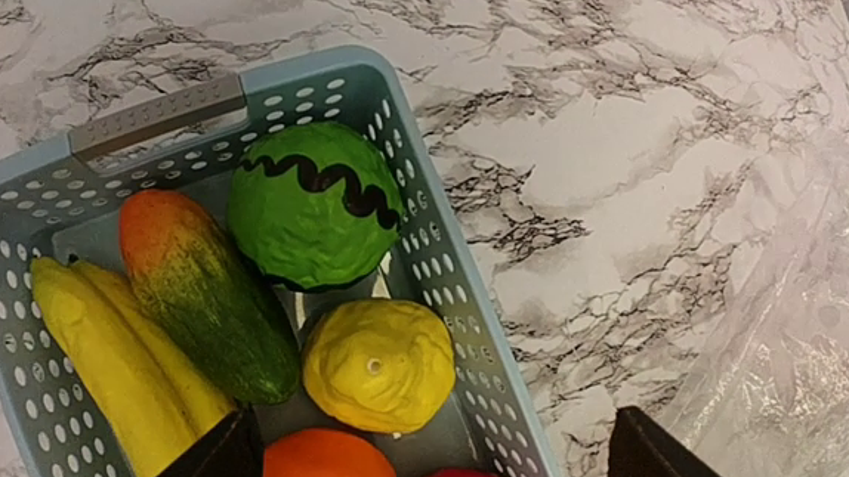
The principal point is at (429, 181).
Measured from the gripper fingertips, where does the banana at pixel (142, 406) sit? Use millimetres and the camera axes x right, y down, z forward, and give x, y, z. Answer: [-119, 40, 75]
